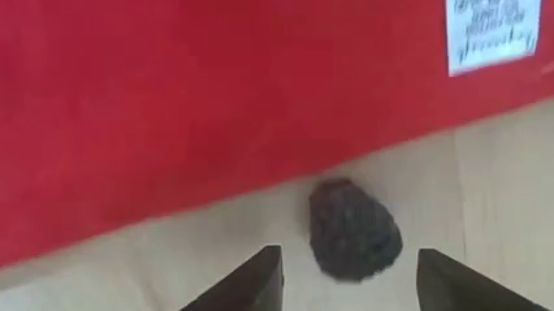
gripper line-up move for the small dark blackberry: Right by 0 cm / up by 1 cm.
